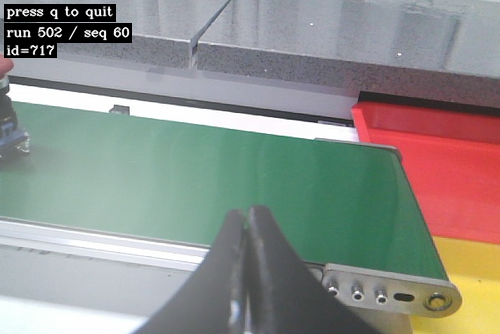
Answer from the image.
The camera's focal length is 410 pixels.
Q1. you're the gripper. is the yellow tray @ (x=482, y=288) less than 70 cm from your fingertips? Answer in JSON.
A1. {"estimate": true}

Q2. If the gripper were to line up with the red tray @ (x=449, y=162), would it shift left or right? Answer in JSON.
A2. {"estimate": "right"}

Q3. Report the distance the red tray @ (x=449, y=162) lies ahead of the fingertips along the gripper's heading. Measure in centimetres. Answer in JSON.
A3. {"estimate_cm": 34.2}

